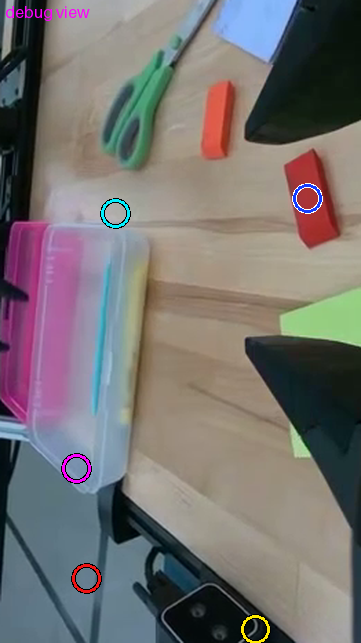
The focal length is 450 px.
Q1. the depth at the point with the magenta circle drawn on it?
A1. About 39.6 centimeters.

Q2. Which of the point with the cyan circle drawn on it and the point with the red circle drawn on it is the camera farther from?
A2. The point with the red circle drawn on it is the farther one.

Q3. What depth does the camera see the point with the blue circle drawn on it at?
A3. Around 23.3 centimeters.

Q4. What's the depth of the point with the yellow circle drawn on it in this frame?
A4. 25.6 centimeters or so.

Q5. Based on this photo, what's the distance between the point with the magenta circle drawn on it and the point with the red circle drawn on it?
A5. I get 206.9 centimeters.

